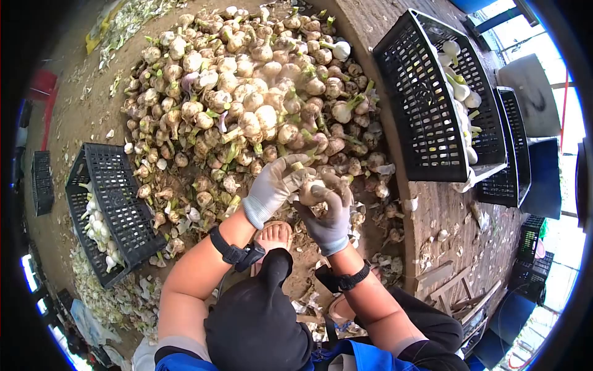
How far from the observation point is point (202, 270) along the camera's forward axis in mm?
271

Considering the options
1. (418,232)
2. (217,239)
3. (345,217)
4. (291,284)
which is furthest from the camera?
(291,284)

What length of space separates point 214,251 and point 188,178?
1.199ft

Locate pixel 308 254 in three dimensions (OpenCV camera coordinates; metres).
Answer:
(0.022, 0.221, 0.591)

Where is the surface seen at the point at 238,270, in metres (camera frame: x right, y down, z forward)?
(-0.125, 0.165, 0.333)

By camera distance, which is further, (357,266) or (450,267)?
(450,267)

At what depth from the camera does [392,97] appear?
463mm

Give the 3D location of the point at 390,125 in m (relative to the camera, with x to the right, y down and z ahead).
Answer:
(0.260, -0.179, 0.496)

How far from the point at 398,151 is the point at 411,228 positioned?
242 millimetres

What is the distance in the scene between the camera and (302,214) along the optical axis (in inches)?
13.51

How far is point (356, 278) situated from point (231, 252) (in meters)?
0.24

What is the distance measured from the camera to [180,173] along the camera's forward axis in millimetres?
526

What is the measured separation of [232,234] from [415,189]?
0.51 meters

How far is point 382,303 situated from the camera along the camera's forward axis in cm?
29.4

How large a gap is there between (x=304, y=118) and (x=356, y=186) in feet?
0.89

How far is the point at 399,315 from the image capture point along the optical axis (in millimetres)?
277

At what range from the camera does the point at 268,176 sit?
0.32 meters

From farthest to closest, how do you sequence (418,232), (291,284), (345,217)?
(291,284) > (418,232) > (345,217)

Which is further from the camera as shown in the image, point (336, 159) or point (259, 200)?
point (336, 159)

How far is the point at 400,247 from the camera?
0.64 m

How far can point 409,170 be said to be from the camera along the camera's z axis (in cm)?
48.2

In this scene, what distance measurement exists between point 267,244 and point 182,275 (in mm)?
291

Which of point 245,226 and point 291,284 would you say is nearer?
point 245,226
